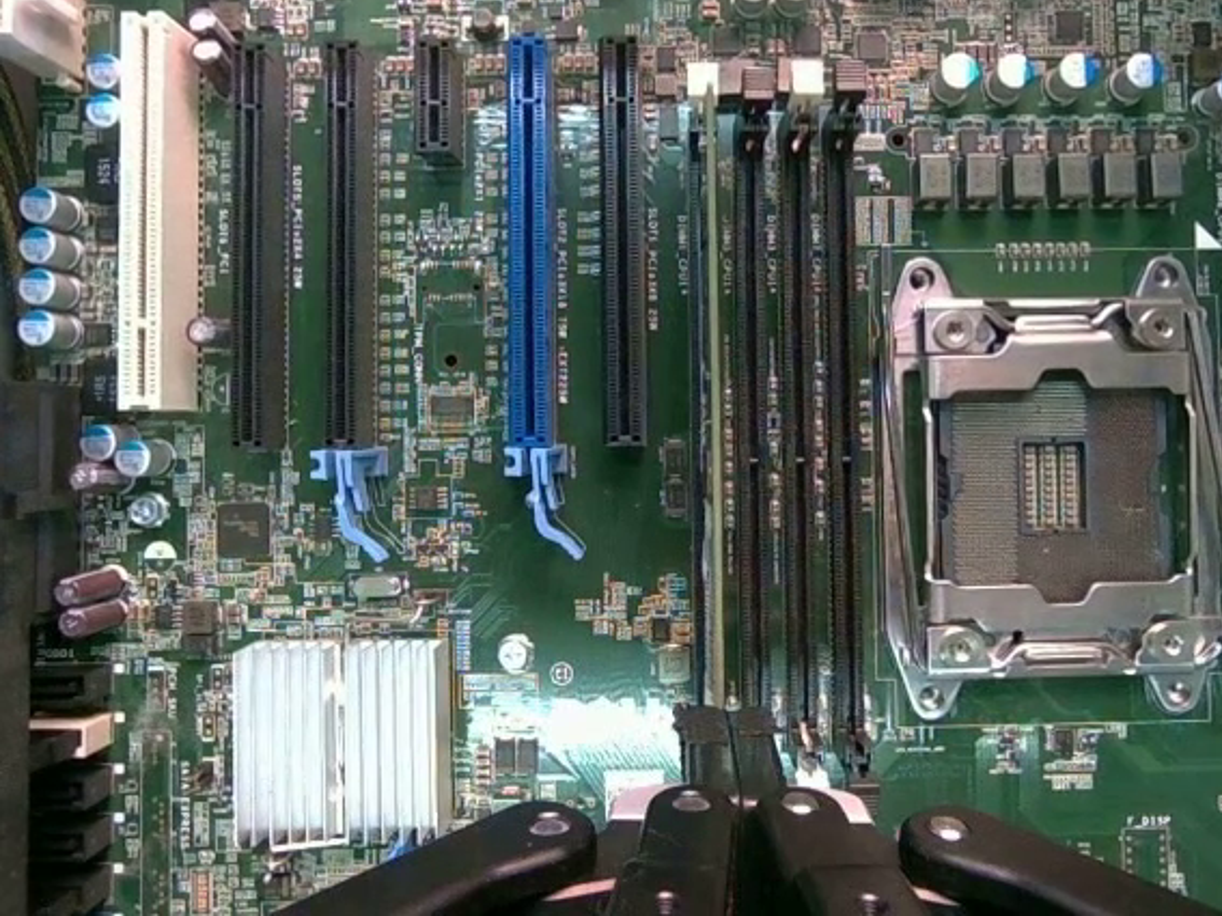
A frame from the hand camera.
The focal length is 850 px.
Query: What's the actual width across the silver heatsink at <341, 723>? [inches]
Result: 1.8 in.
